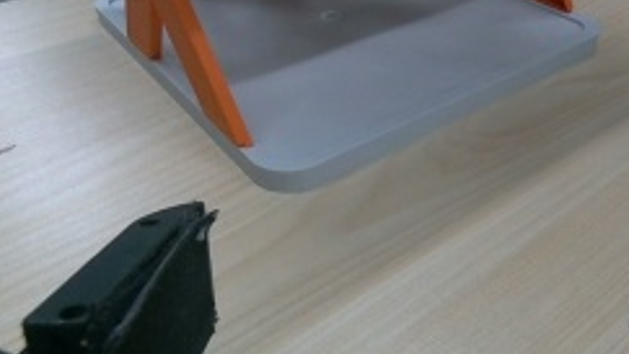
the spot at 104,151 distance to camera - 0.277 m
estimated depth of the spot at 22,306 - 0.208 m
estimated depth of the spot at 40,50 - 0.363 m
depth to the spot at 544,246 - 0.210 m
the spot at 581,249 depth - 0.208 m
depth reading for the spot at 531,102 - 0.288 m
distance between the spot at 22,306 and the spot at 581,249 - 0.206 m
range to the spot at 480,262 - 0.207 m
